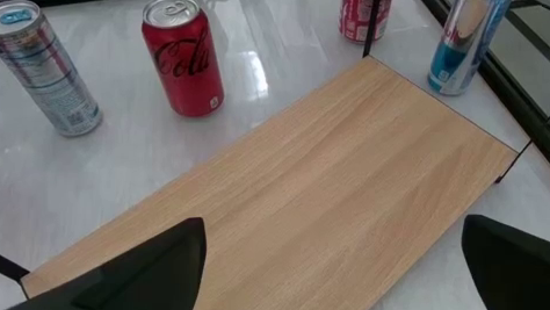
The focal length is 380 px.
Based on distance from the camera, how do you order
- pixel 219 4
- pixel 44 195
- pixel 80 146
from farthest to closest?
pixel 219 4 > pixel 80 146 > pixel 44 195

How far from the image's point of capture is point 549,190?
1.240 ft

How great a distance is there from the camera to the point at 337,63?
1.699 ft

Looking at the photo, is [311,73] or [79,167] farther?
[311,73]

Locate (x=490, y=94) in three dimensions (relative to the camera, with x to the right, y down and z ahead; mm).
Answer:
(277, -78, 470)

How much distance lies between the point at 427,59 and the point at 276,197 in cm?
32.6

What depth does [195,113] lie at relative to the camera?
0.447m

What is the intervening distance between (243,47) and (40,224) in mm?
337

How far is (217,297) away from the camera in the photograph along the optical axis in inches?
11.14

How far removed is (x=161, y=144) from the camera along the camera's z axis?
1.440ft

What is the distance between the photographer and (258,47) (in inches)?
21.52

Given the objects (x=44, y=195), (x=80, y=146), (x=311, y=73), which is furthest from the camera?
(x=311, y=73)

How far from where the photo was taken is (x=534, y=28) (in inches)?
75.75

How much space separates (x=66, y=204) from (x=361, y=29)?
0.422m

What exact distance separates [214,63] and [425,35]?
32.5cm

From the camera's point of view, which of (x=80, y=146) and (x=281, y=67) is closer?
(x=80, y=146)

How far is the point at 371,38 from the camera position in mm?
467

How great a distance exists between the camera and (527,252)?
0.078m

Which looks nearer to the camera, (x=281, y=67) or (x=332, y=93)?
(x=332, y=93)

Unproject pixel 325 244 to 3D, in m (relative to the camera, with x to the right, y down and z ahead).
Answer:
(0.042, 0.074, 0.305)

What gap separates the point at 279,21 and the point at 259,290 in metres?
0.432

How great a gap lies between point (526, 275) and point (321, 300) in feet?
0.715

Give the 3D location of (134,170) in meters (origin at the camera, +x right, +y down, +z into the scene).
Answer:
(-0.153, 0.017, 0.418)
